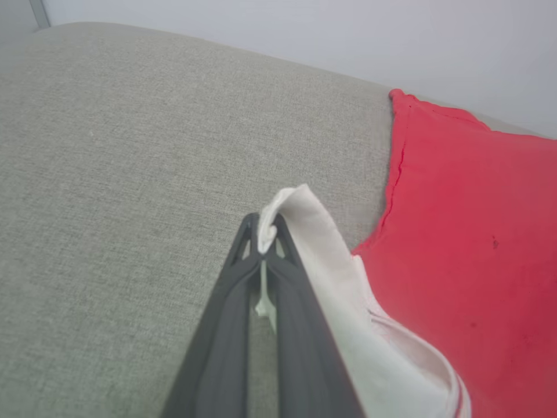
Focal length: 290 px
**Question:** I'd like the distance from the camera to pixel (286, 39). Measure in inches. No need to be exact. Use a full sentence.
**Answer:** From the viewpoint of this photo, pixel (286, 39) is 21 in away.

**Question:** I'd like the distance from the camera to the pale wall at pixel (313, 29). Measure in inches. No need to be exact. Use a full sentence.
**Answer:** From the viewpoint of this photo, the pale wall at pixel (313, 29) is 20 in away.

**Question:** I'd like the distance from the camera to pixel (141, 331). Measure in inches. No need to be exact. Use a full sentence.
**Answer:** From the viewpoint of this photo, pixel (141, 331) is 6 in away.

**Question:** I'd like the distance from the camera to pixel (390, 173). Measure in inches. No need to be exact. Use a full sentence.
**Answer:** From the viewpoint of this photo, pixel (390, 173) is 10 in away.

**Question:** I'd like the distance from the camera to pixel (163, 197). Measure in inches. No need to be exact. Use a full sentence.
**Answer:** From the viewpoint of this photo, pixel (163, 197) is 8 in away.

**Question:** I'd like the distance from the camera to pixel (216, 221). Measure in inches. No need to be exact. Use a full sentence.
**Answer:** From the viewpoint of this photo, pixel (216, 221) is 7 in away.

